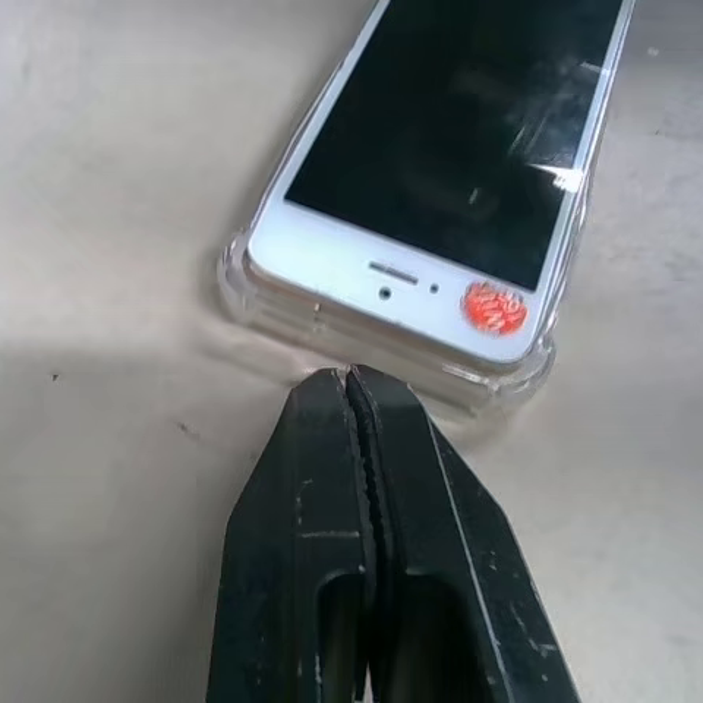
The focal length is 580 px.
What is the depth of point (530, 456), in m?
0.099
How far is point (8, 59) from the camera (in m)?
0.139
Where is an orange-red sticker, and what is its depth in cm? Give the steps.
Location: (497, 309)
Opposite edges: (464, 298), (523, 324)
Span in pixels = √((523 - 464)² + (324 - 298)²) = 64 px
Physical span ≈ 1.2 cm
Depth = focal length · physical span / span in pixels = 580 · 1.2 / 64 = 10.9 cm
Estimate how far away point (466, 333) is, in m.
0.103
